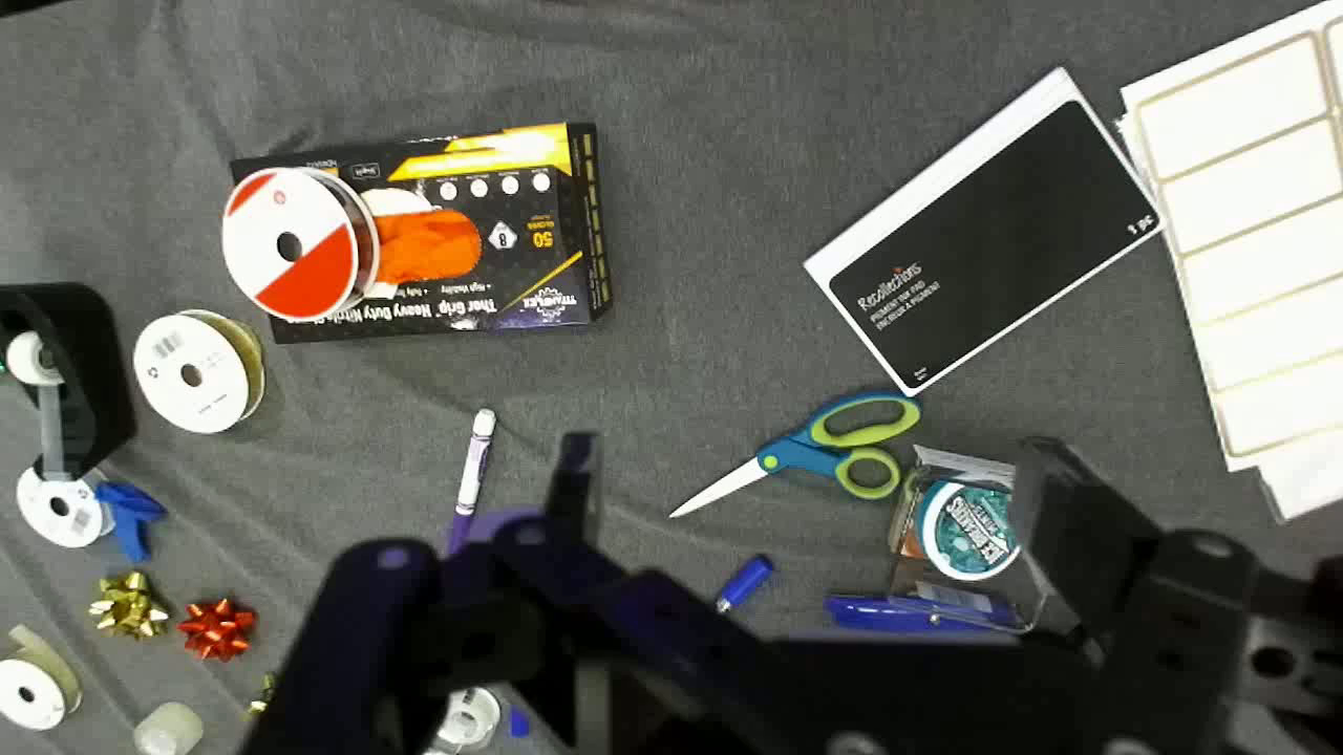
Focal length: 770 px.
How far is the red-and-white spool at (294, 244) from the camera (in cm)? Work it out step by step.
Real size ~ 10.3 cm
Endpoints: (222, 244), (378, 244)
Size in the image = 378 - 222 = 156 px
Depth = focal length * real size / size in the image = 770 * 10.3 / 156 = 50.8 cm
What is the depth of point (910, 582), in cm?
55.2
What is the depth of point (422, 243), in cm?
51.8
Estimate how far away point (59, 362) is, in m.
0.60
